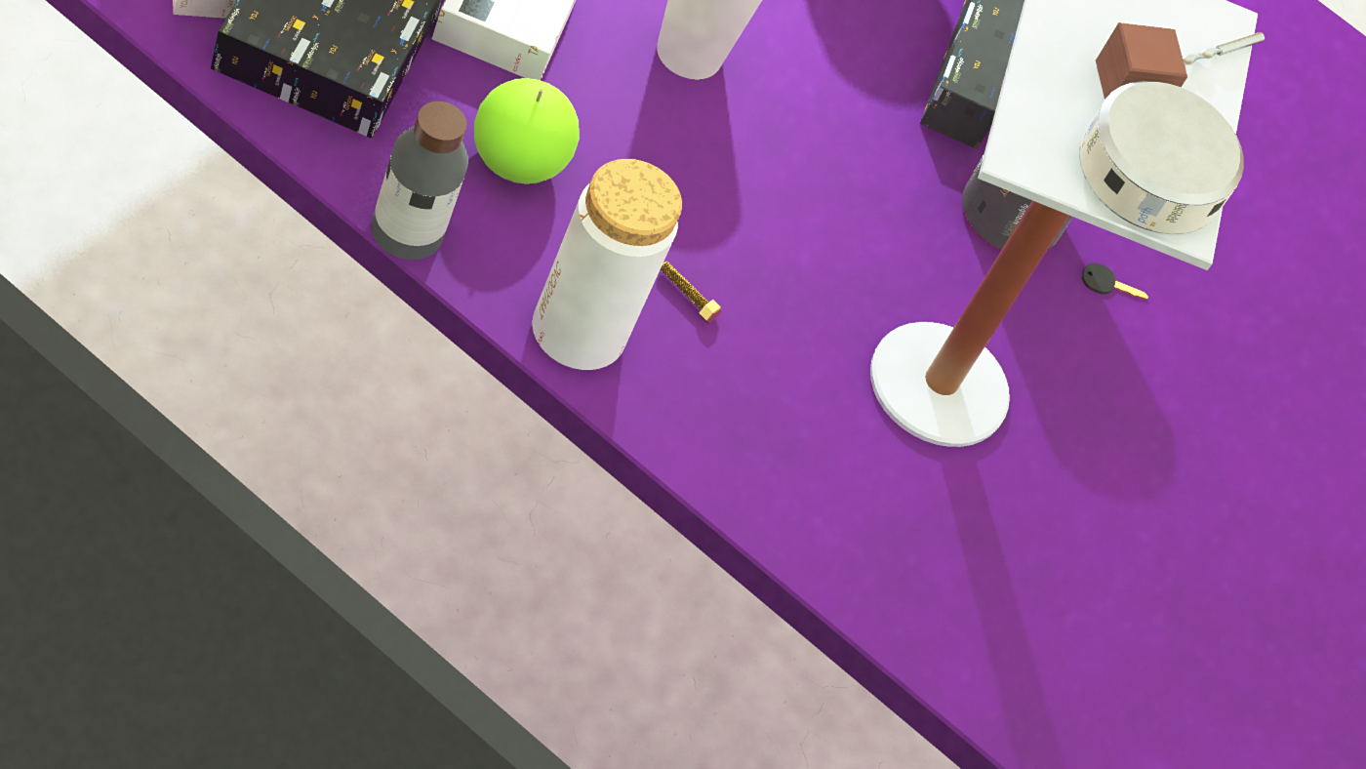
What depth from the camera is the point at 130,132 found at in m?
2.587

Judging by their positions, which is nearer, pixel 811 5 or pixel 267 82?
pixel 267 82

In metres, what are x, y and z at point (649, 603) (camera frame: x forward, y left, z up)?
(2.451, 0.031, -0.200)

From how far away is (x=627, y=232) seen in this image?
157.3 centimetres

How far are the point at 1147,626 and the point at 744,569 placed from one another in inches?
10.33

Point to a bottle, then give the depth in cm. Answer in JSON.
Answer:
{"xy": [421, 183], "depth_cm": 163.9}

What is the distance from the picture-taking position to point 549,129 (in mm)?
1716

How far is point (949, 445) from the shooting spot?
1732mm

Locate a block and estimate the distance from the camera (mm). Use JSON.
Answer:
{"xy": [1140, 58], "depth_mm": 1484}

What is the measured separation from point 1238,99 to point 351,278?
1205mm

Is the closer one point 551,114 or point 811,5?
point 551,114

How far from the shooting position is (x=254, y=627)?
141.1cm

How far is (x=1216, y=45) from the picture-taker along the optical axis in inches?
61.39

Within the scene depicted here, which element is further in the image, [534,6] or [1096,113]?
[534,6]

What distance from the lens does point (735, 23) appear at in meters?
1.802

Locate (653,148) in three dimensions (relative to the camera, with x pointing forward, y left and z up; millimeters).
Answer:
(1808, 20, 158)

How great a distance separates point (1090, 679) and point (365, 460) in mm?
963

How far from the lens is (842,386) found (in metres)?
1.739

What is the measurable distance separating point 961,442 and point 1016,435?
0.045m
